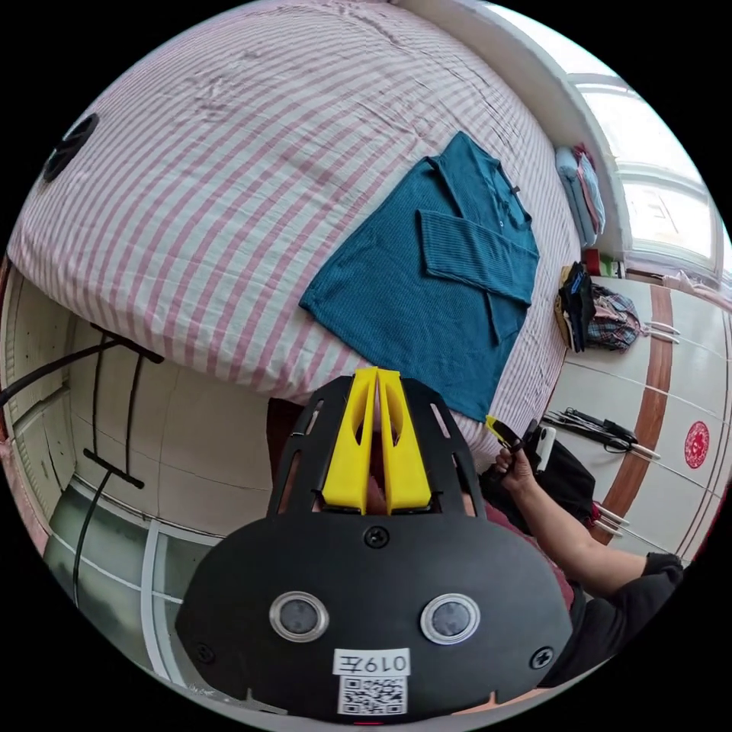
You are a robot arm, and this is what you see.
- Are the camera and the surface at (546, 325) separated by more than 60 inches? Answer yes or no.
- No.
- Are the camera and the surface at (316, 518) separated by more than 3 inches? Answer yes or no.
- No.
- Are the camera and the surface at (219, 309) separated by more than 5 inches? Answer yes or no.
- Yes.
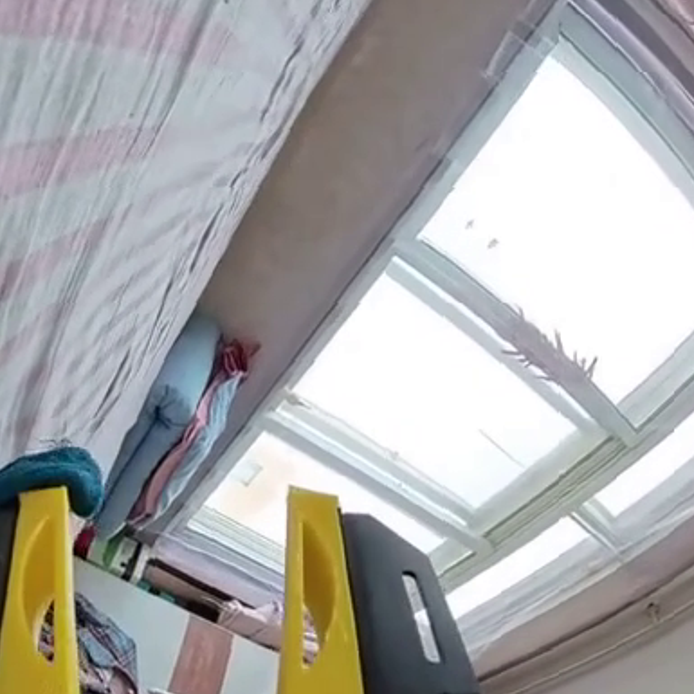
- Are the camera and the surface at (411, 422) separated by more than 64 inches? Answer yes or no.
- Yes.
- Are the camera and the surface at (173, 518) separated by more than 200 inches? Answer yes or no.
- No.
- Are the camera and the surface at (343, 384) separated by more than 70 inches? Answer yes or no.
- Yes.
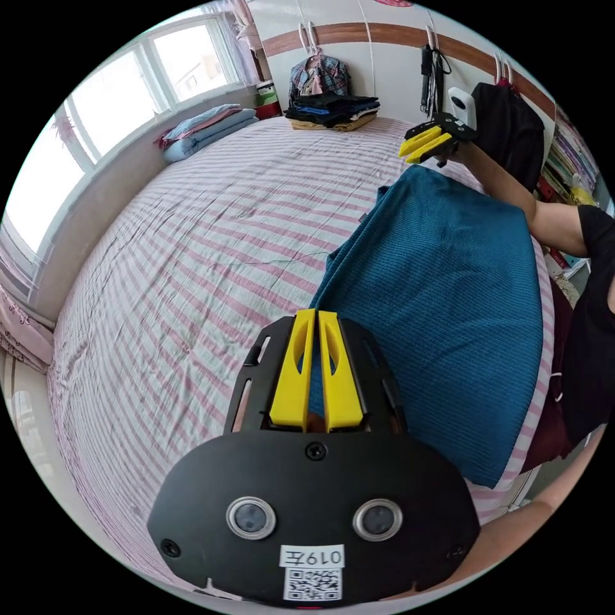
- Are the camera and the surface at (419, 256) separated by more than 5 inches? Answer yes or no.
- Yes.
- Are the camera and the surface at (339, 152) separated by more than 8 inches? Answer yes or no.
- Yes.
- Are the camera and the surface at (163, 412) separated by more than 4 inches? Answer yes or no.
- Yes.
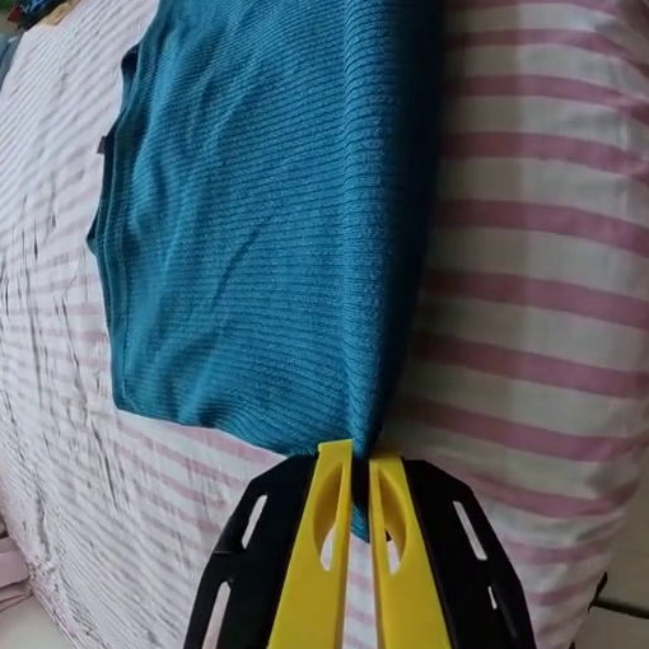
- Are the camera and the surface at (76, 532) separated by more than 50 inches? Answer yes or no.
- No.
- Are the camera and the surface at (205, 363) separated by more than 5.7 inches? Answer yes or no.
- Yes.
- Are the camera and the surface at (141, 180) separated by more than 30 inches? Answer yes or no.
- No.
